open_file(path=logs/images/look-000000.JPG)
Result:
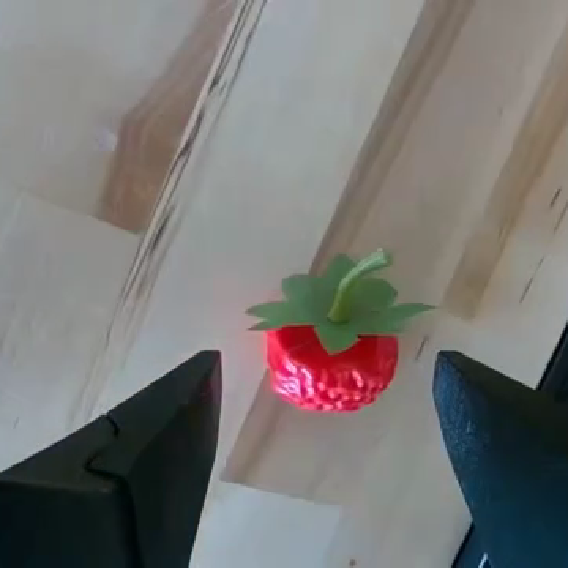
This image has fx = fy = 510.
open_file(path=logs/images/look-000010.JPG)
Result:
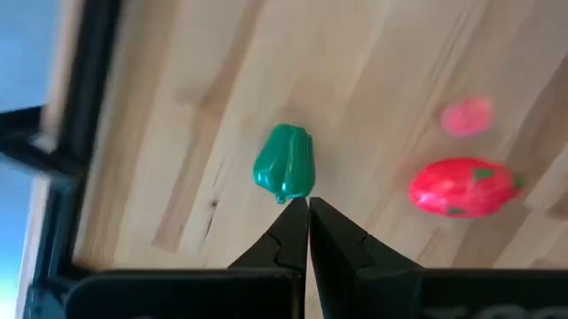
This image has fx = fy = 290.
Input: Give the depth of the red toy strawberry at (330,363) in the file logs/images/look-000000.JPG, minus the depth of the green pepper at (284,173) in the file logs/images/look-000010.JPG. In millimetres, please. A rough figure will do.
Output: -88
